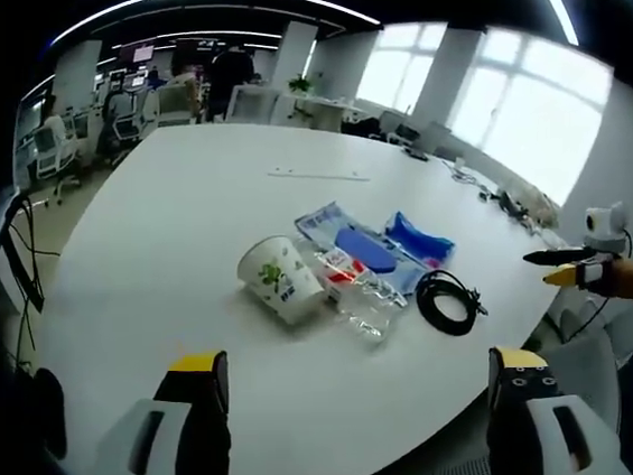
checking depth order, the spot at column 186, row 300 or the white table at column 171, row 224 nearer the camera?
Options: the spot at column 186, row 300 | the white table at column 171, row 224

the spot at column 186, row 300

checking depth order, the spot at column 481, row 261 or the spot at column 454, row 61 nearer the camera?
Options: the spot at column 481, row 261 | the spot at column 454, row 61

the spot at column 481, row 261

checking depth order, the spot at column 362, row 361 or the spot at column 413, row 89 nearer the camera?
Options: the spot at column 413, row 89 | the spot at column 362, row 361

the spot at column 362, row 361

checking depth order, the spot at column 244, row 94 or the spot at column 247, row 145 nearer the camera?
Options: the spot at column 244, row 94 | the spot at column 247, row 145

the spot at column 247, row 145

Distance, the spot at column 454, row 61 to the spot at column 413, row 89?
Options: 38.6 cm | 181.7 cm | 83.8 cm

83.8 cm

How far from the spot at column 362, row 361 is the spot at column 247, row 145?
Options: 40.0 cm | 71.5 cm

71.5 cm

